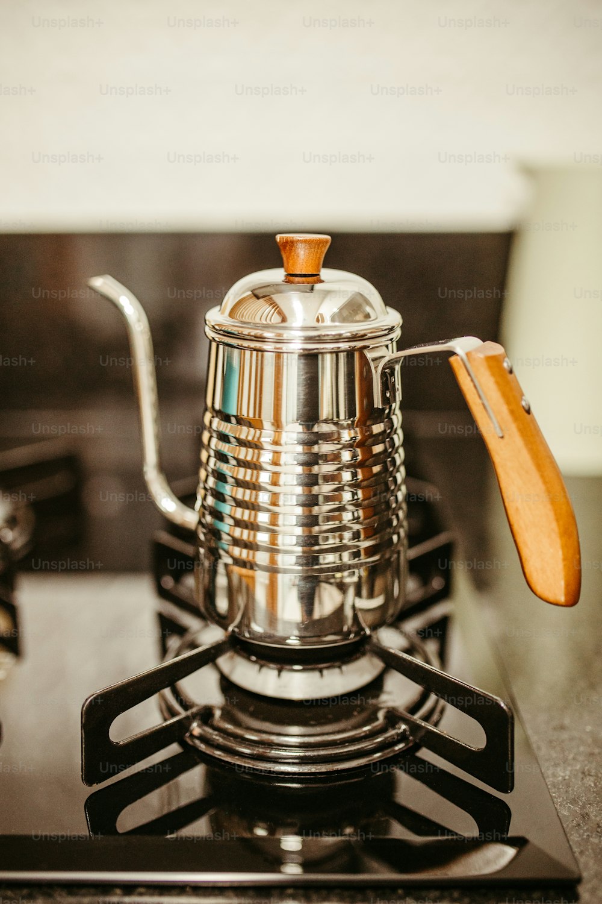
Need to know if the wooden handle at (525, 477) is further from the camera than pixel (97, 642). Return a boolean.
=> False
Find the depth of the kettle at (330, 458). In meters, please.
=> 0.475 meters.
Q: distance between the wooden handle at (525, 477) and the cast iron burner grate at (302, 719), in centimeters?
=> 16.4 centimeters.
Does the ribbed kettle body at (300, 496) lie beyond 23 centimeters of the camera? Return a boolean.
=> True
